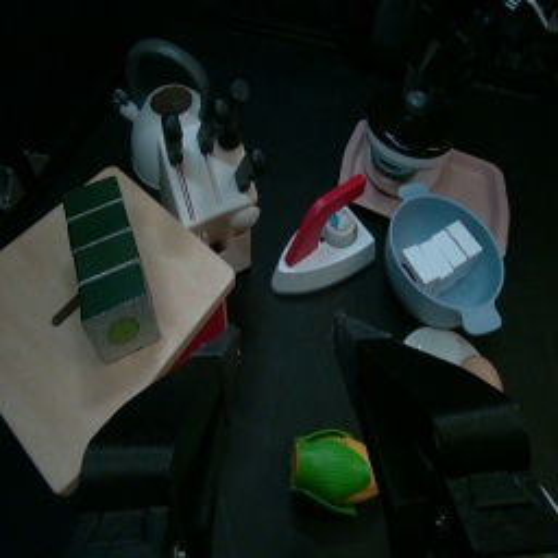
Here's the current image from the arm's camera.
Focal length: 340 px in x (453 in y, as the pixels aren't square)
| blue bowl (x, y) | (443, 260) |
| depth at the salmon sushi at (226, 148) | Not in this picture |
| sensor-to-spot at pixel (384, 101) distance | 45.7 centimetres |
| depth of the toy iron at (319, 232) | 38.0 centimetres |
